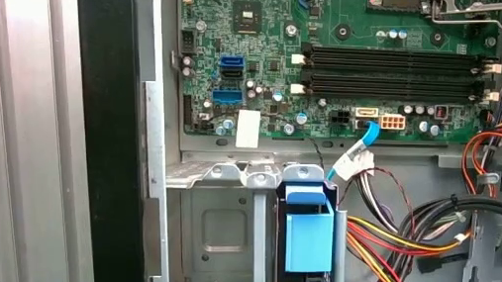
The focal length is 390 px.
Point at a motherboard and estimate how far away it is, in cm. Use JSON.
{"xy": [318, 46], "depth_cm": 29.2}
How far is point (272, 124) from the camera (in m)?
0.30
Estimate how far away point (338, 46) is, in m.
0.29
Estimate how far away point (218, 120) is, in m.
0.29
